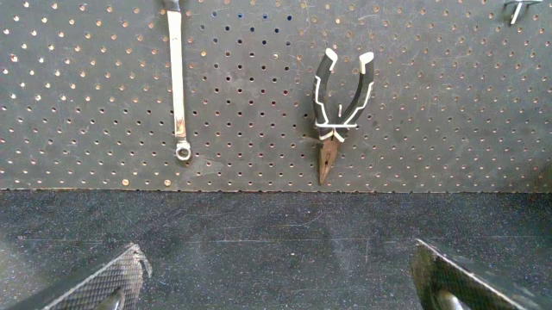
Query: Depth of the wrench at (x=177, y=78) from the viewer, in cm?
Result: Approximately 29.4 cm.
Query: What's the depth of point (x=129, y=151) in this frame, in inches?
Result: 13.2 in or so.
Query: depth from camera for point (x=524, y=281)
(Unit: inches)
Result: Around 10.6 in.
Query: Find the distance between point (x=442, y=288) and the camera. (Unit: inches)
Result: Its depth is about 2.9 in.
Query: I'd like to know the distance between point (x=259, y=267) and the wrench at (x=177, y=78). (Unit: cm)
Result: roughly 20.9 cm
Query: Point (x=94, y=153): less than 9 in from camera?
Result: no
